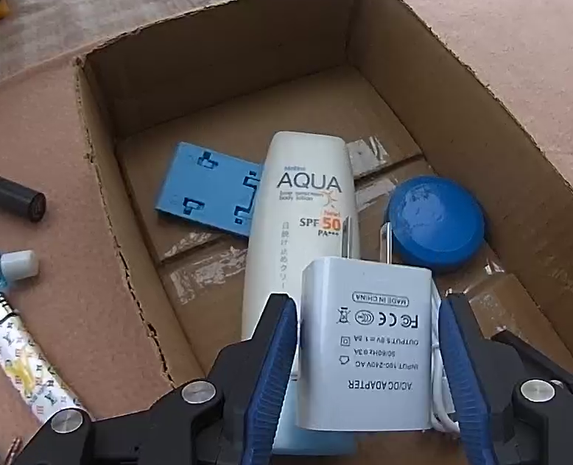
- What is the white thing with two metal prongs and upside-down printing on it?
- An AC/DC power adapter
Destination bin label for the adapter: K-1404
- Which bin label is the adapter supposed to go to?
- The adapter should go to the bin labelled K-1404.
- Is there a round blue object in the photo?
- Yes, there is a round blue object inside the box.
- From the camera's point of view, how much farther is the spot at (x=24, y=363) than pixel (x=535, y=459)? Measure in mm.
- 112 mm
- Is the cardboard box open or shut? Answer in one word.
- Open
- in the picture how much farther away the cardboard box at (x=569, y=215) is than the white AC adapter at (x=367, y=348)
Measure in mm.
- 63 mm
